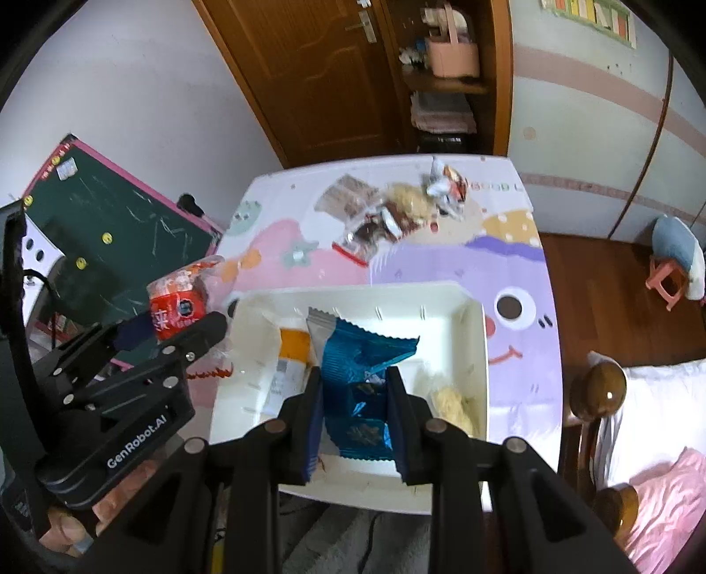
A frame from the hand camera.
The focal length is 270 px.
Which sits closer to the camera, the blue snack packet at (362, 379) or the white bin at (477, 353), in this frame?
the blue snack packet
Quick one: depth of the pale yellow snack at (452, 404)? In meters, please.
0.241 m
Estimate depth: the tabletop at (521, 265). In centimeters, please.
35.7 cm
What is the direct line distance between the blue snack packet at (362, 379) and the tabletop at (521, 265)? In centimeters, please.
36.4 cm
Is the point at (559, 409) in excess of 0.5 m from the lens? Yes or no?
no
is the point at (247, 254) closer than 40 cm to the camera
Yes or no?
no
